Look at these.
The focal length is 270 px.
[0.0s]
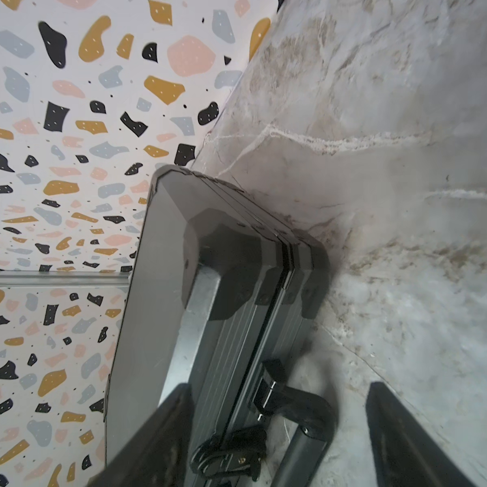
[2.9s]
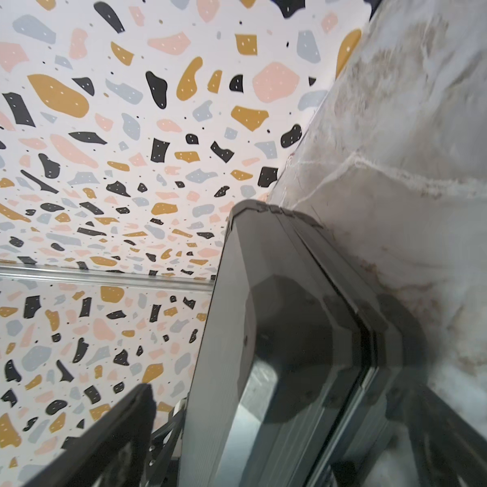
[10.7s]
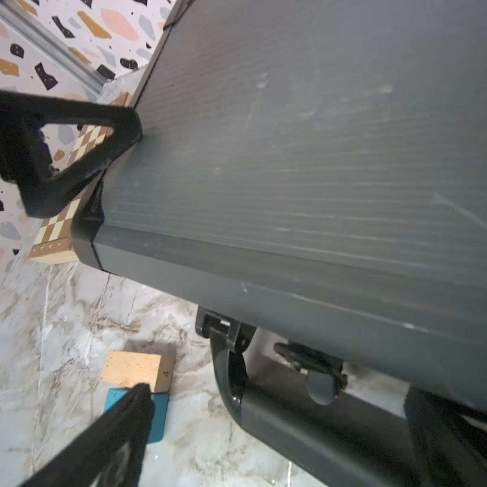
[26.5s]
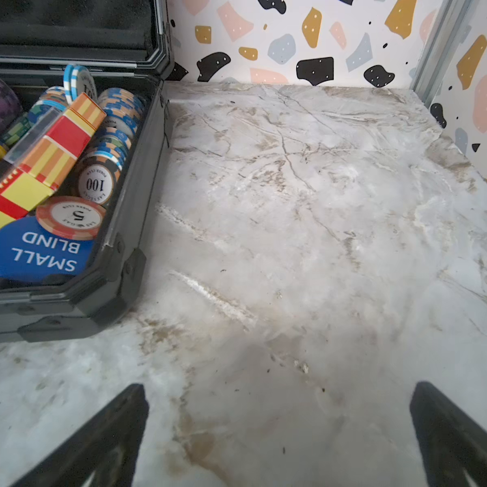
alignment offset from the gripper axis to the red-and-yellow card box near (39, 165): left by 14.0 cm and up by 5.5 cm
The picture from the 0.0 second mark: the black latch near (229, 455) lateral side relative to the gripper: left
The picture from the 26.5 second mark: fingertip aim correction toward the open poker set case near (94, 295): left by 9.1 cm and up by 0.8 cm
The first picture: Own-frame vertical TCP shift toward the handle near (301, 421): down
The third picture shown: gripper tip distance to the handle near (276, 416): 6.6 cm
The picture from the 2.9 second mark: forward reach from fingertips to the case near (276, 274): 7.3 cm
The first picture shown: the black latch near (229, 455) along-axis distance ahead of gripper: 5.2 cm
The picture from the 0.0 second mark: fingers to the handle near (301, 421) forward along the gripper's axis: 5.5 cm
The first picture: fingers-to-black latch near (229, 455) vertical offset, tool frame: down by 13.3 cm
